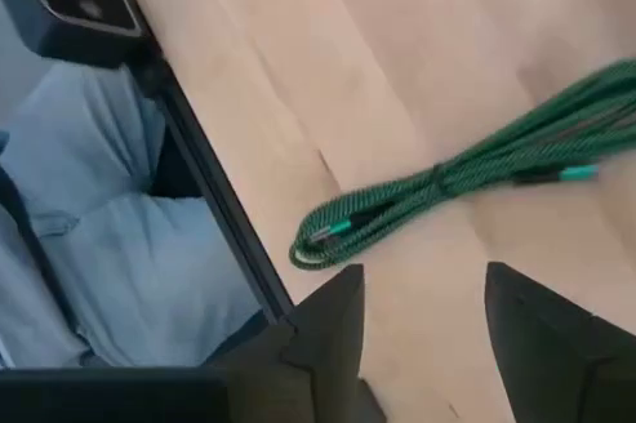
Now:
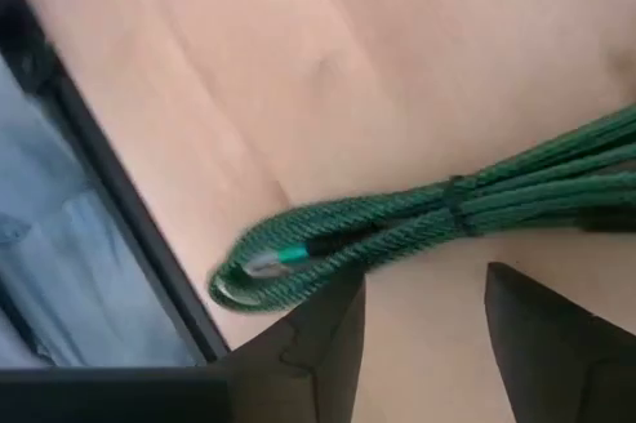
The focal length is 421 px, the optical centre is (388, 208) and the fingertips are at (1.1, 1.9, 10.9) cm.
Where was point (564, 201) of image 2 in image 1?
[502, 170]
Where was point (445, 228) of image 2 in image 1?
[435, 196]
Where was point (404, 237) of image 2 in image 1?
[410, 206]
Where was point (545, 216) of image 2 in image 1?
[491, 180]
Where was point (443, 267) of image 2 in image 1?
[435, 223]
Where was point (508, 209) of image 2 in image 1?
[471, 179]
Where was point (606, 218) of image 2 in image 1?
[525, 177]
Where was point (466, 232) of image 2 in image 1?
[446, 196]
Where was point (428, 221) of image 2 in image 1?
[424, 193]
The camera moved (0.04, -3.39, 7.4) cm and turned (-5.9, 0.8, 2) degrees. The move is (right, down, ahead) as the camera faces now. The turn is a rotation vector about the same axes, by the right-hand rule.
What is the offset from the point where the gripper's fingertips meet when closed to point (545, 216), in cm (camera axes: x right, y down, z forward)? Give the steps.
Match in image 1: (491, 180)
Lens distortion: small
Without the rotation = (491, 180) rotated by (5.9, -0.8, -2) degrees = (484, 133)
Disparity in y = 133 - 216 = -83 px
Pixels from centre = 133 - 208 = -75 px
Depth = (focal length * move down - pixels from centre * move ahead) / disparity = (421 * (-3.39) - (-75) * 7.4) / (-83) = (-1427.19 - (-555)) / (-83) = -872.19 / (-83) = 10.5 cm
Right of the camera = (x - centre x) * depth / focal length = (545 - 388) * 10.5 / 421 = 3.9 cm
Down from the camera = (y - centre y) * depth / focal length = (216 - 208) * 10.5 / 421 = 0.2 cm
From the fingertips = (right, down, depth) - fingertips = (3.9, 0.2, 10.5) - (1.1, 1.9, 10.9) = (2.8, -1.7, -0.4) cm
Between the fingers? maybe
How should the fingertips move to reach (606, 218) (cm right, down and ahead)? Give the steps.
Match in image 1: (525, 177)
Lens distortion: small
Without the rotation = (525, 177) rotated by (5.9, -0.8, -2) degrees = (518, 128)
Disparity in y = 128 - 218 = -90 px
Pixels from centre = 128 - 208 = -80 px
Depth = (focal length * move down - pixels from centre * move ahead) / disparity = (421 * (-3.39) - (-80) * 7.4) / (-90) = (-1427.19 - (-592)) / (-90) = -835.19 / (-90) = 9.3 cm
Right of the camera = (x - centre x) * depth / focal length = (606 - 388) * 9.3 / 421 = 4.8 cm
Down from the camera = (y - centre y) * depth / focal length = (218 - 208) * 9.3 / 421 = 0.2 cm
From the fingertips = (right, down, depth) - fingertips = (4.8, 0.2, 9.3) - (1.1, 1.9, 10.9) = (3.7, -1.7, -1.6) cm
Between the fingers? no
